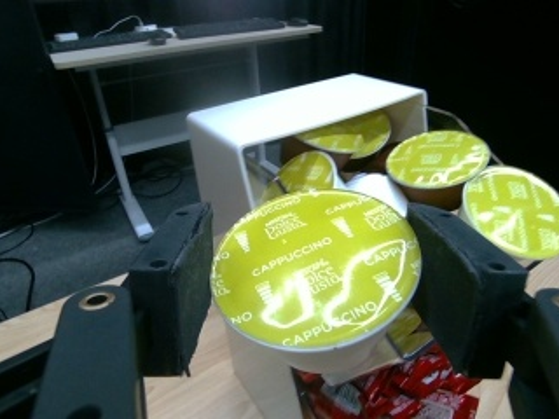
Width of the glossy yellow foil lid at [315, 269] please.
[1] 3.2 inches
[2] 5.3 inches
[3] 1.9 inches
3
